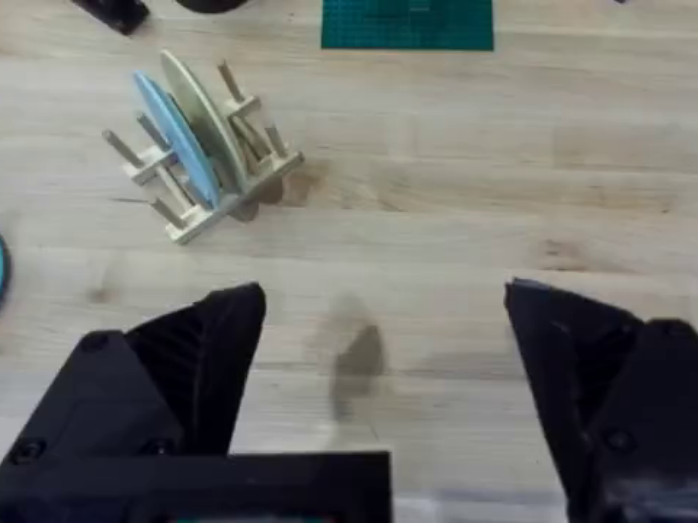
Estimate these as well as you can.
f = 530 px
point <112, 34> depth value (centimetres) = 51
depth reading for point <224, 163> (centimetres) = 39
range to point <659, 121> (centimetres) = 45
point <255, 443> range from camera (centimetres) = 42
